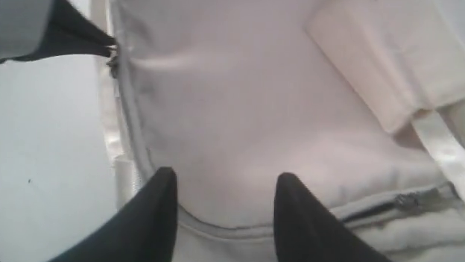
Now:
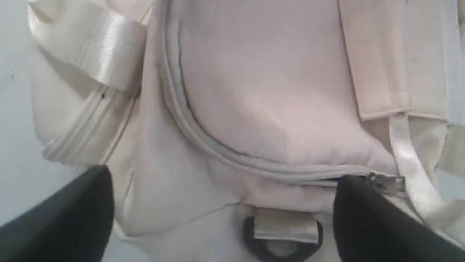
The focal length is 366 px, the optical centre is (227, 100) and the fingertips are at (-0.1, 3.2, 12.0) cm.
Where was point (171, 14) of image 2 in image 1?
[137, 146]
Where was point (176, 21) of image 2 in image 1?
[143, 149]
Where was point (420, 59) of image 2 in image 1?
[417, 45]
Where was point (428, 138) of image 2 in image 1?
out of view
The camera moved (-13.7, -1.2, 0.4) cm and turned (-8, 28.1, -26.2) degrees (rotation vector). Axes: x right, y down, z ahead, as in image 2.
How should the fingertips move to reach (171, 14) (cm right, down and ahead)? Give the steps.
In image 1: (137, 146)
Lens distortion: small
With the camera's turn undone = (137, 146) rotated by (8, -28.1, 26.2) degrees = (-97, -6)
Disparity in x = -97 − 171 = -268 px
Pixels from centre = -97 − 227 = -324 px
Depth = (focal length × move right − pixels from centre × move ahead) ÷ disparity = (366 × (-13.7) − (-324) × 0.4) ÷ (-268) = (-5014.2 − (-129.6)) ÷ (-268) = -4884.6 ÷ (-268) = 18.2 cm
Right of the camera = (x − centre x) × depth ÷ focal length = (171 − 227) × 18.2 ÷ 366 = -2.8 cm
Down from the camera = (y − centre y) × depth ÷ focal length = (14 − 100) × 18.2 ÷ 366 = -4.3 cm
From the fingertips = (right, down, depth) − fingertips = (-2.8, -4.3, 18.2) − (-0.1, 3.2, 12.0) = (-2.7, -7.5, 6.2) cm
Would closing now pinch that exact spot? no
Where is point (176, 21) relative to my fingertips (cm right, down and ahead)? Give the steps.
In image 1: (143, 149)
Lens distortion: small
With the camera's turn undone = (143, 149) rotated by (8, -28.1, 26.2) degrees = (-90, 1)
Disparity in x = -90 − 176 = -266 px
Pixels from centre = -90 − 227 = -317 px
Depth = (focal length × move right − pixels from centre × move ahead) ÷ disparity = (366 × (-13.7) − (-317) × 0.4) ÷ (-266) = (-5014.2 − (-126.8)) ÷ (-266) = -4887.4 ÷ (-266) = 18.4 cm
Right of the camera = (x − centre x) × depth ÷ focal length = (176 − 227) × 18.4 ÷ 366 = -2.6 cm
Down from the camera = (y − centre y) × depth ÷ focal length = (21 − 100) × 18.4 ÷ 366 = -4.0 cm
From the fingertips = (right, down, depth) − fingertips = (-2.6, -4.0, 18.4) − (-0.1, 3.2, 12.0) = (-2.5, -7.2, 6.4) cm
Would closing now pinch that exact spot? no
